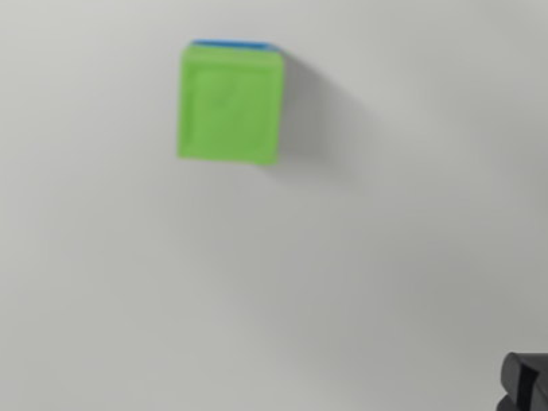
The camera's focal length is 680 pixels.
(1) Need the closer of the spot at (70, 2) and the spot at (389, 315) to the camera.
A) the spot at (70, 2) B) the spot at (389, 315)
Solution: A)
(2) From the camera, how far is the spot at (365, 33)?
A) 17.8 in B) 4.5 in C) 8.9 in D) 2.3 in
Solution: A)
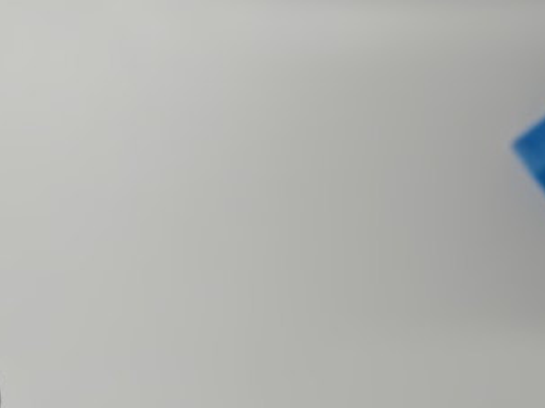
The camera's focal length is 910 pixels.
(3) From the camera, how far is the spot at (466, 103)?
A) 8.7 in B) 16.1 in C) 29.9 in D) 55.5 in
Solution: B)
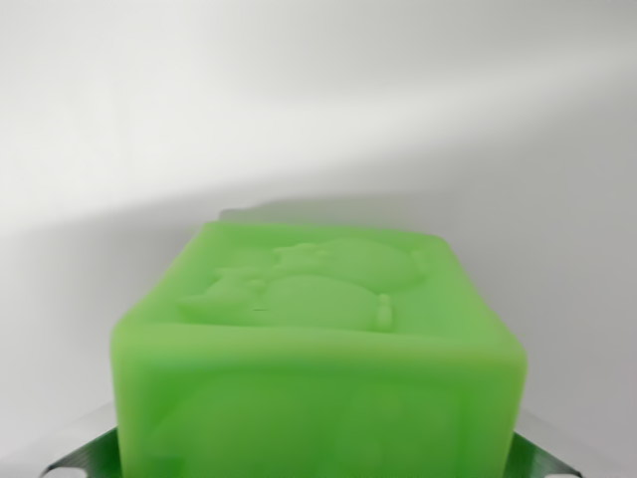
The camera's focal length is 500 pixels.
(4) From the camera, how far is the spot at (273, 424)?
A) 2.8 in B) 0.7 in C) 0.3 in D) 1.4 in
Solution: A)
